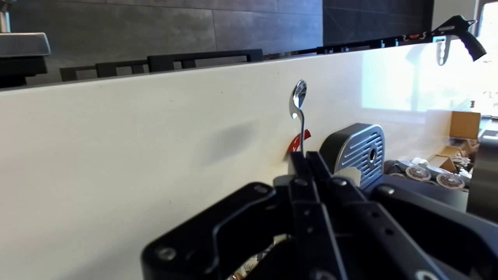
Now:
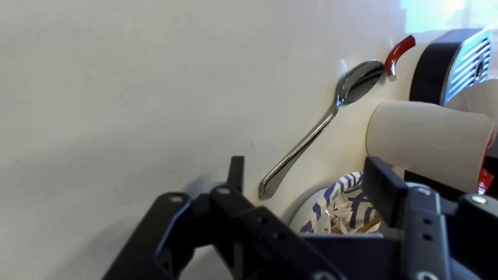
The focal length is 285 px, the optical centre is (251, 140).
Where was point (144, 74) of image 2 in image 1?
[96, 157]
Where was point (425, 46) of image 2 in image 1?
[327, 135]
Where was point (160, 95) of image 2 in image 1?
[105, 170]
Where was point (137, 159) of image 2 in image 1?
[83, 211]
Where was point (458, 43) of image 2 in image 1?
[348, 136]
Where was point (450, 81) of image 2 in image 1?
[341, 163]
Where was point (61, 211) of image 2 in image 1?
[24, 243]
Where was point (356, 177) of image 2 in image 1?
hidden
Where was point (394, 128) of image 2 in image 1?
hidden
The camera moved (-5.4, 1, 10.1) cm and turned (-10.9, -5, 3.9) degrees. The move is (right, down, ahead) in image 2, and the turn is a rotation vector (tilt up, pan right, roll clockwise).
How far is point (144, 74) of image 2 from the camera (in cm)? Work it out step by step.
Match in image 1: (96, 157)
Lens distortion: small
Without the rotation = (96, 157) rotated by (10.9, 5, -3.9) degrees = (126, 112)
Parallax in y = 112 - 74 = 38 px
Pixels from centre = 112 - 140 = -28 px
Depth = (focal length * move down - pixels from centre * move ahead) / parallax = (285 * 1 - (-28) * 10.1) / 38 = (285 - (-282.8)) / 38 = 567.8 / 38 = 14.9 cm
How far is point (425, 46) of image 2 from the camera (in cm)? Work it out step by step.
Match in image 1: (327, 135)
Lens distortion: small
Without the rotation = (327, 135) rotated by (10.9, 5, -3.9) degrees = (354, 73)
Parallax in x = 354 - 425 = -71 px
Pixels from centre = 354 - 251 = 103 px
Depth = (focal length * move right - pixels from centre * move ahead) / parallax = (285 * (-5.4) - 103 * 10.1) / (-71) = (-1539 - 1040.3) / (-71) = -2579.3 / (-71) = 36.3 cm
